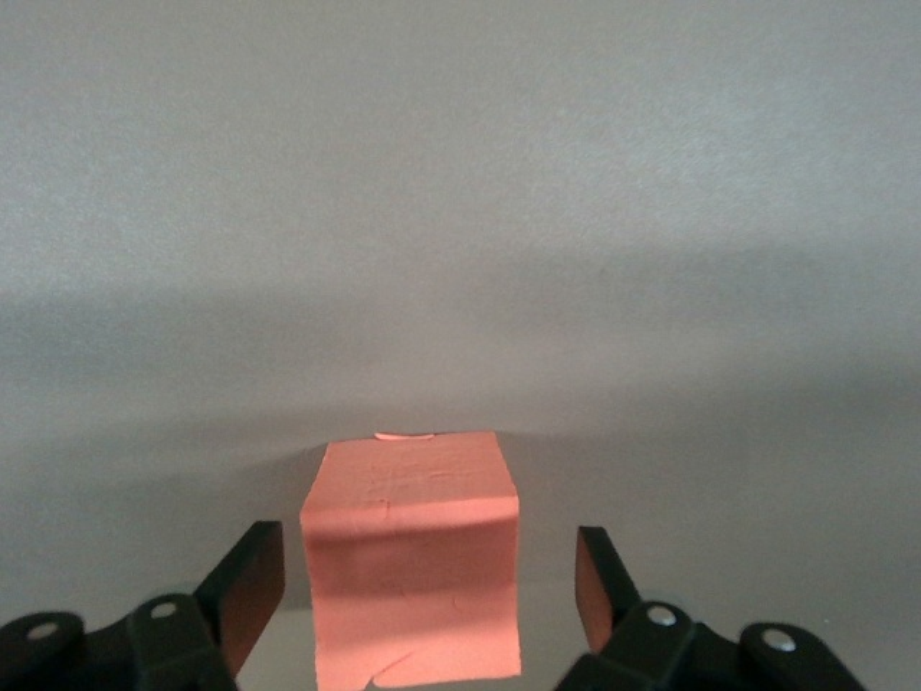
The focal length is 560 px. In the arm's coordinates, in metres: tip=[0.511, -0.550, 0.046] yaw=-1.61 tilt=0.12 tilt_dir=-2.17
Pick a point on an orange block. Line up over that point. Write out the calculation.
Orange block: at (413, 553)
Where the gripper would land: (430, 562)
Offset right in the picture ≈ -0.004 m
Offset up in the picture ≈ 0.008 m
Picture right, in the arm's axes = (cos(yaw), sin(yaw)) = (cos(-1.61), sin(-1.61)) = (-0.039, -0.999)
Picture up, in the arm's axes = (-sin(yaw), cos(yaw)) = (0.999, -0.039)
Move = offset right · picture right + offset up · picture up = -0.004 · (-0.039, -0.999) + 0.008 · (0.999, -0.039) = (0.008, 0.004) m
Target = tip + move = (0.511, -0.550) + (0.008, 0.004) = (0.519, -0.546) m
Length of the move = √(0.008² + 0.004²) = 0.009 m
Already lined up (within 0.02 m)? 0.009 < 0.02, so yes
